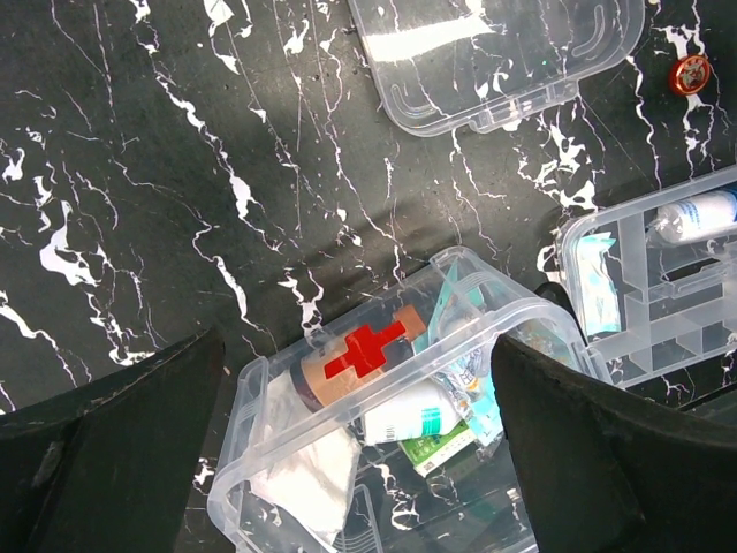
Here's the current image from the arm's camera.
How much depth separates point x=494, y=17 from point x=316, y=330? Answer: Around 5.7 centimeters, I think.
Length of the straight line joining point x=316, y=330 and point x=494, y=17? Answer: It comes to 24.3 centimeters.
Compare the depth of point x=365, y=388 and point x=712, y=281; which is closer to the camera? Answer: I'd say point x=365, y=388.
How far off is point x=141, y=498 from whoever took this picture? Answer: Looks like 9.4 centimeters.
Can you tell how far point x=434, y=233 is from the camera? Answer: Close to 32.9 centimeters.
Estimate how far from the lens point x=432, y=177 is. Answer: 31.4 centimeters, roughly.
